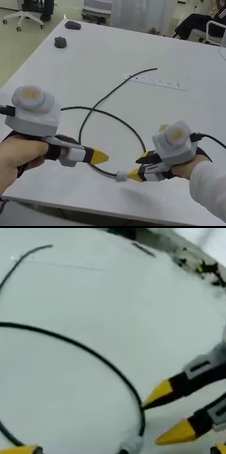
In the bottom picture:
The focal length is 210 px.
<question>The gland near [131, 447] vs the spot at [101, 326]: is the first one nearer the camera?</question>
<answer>yes</answer>
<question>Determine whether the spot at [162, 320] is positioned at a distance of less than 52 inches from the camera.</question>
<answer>yes</answer>
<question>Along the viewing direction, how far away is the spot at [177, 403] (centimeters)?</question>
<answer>Somewhere near 34.5 centimeters.</answer>
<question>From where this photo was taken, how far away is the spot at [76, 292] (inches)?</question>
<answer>The depth is 18.9 inches.</answer>
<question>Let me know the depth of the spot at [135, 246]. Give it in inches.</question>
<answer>The depth is 50.6 inches.</answer>
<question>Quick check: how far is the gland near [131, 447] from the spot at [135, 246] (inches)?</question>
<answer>Approximately 51.0 inches.</answer>
